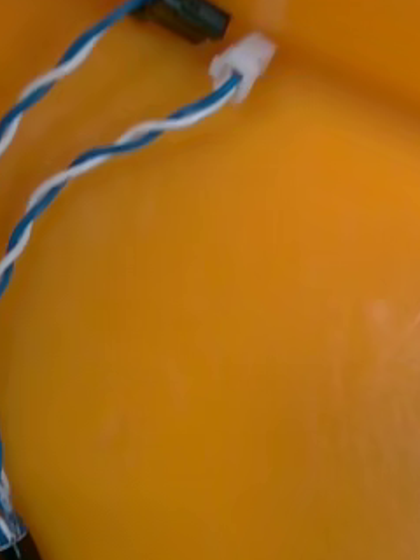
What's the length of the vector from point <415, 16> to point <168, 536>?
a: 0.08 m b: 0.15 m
a: 0.08 m
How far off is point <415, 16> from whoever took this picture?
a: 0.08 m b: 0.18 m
a: 0.08 m
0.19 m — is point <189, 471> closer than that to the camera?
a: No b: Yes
b: Yes
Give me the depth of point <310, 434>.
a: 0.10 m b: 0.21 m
a: 0.10 m
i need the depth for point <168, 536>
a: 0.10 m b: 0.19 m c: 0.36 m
a: 0.10 m
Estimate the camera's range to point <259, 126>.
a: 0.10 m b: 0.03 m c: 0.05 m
a: 0.10 m
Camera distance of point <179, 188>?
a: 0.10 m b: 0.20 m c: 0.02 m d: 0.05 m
a: 0.10 m
